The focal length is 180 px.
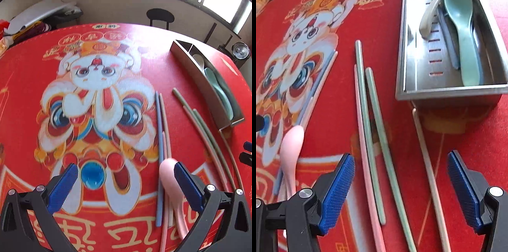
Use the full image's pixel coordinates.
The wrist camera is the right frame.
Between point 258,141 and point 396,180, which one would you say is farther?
point 258,141

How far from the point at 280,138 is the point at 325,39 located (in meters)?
0.175

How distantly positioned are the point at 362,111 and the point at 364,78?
0.044 m

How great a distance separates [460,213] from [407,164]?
2.60 inches

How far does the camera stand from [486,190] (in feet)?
0.243

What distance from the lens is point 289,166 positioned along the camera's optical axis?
0.201 m

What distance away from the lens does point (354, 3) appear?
0.937 ft

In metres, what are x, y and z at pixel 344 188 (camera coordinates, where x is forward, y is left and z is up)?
(0.103, 0.022, -0.037)

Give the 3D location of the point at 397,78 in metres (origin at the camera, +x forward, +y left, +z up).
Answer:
(0.149, -0.012, 0.039)

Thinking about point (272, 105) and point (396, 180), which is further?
point (272, 105)

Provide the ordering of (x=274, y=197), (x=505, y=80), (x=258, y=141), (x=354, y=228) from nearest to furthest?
(x=505, y=80)
(x=354, y=228)
(x=274, y=197)
(x=258, y=141)

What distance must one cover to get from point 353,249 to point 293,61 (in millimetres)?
307

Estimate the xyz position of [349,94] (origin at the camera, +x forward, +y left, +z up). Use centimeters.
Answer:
(21.7, 3.9, 3.7)

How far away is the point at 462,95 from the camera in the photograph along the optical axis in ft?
0.409

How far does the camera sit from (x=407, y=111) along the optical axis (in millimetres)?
183

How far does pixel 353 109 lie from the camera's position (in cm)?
20.9

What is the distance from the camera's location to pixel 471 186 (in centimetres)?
7.8

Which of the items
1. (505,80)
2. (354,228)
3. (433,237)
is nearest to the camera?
(505,80)

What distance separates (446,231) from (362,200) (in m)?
0.085

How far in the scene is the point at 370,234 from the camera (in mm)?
159

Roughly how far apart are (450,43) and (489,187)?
0.539 ft

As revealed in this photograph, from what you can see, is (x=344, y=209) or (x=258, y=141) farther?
(x=258, y=141)

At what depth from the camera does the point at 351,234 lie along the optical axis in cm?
16.6
